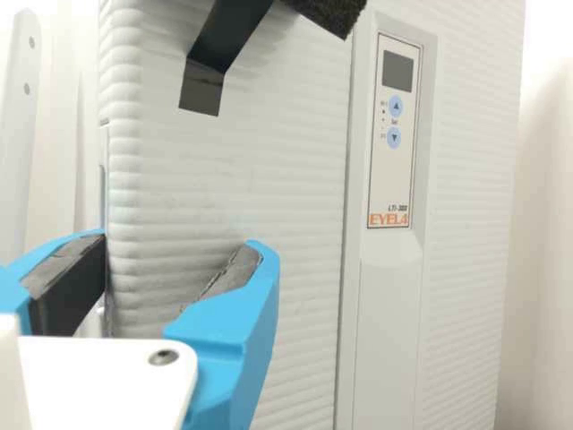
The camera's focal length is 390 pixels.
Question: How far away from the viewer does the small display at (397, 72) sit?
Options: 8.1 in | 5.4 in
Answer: 5.4 in

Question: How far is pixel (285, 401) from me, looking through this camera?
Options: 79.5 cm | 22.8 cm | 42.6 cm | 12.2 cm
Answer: 12.2 cm

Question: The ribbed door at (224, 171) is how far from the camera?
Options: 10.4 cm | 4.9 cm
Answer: 10.4 cm

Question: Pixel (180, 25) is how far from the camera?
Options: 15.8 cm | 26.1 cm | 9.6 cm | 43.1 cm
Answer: 9.6 cm

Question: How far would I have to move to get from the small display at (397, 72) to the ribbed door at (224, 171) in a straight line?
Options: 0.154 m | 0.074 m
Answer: 0.074 m

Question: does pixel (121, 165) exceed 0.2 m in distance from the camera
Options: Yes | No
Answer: No

